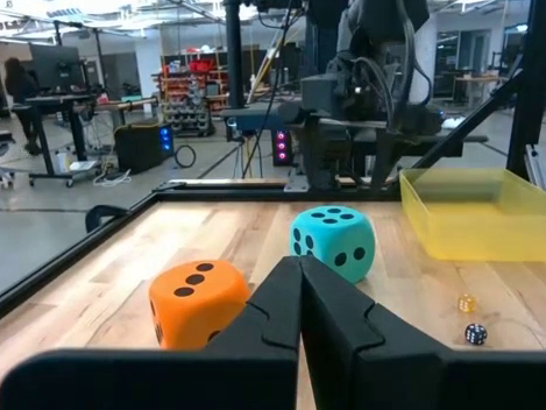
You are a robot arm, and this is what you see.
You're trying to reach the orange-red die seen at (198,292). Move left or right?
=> left
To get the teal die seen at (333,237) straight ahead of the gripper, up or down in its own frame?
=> down
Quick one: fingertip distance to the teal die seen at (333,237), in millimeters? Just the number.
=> 329
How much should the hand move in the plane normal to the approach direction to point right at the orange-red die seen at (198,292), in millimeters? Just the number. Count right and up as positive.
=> (-67, -123)
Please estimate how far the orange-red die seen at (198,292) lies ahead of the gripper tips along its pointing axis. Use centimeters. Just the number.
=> 17.6
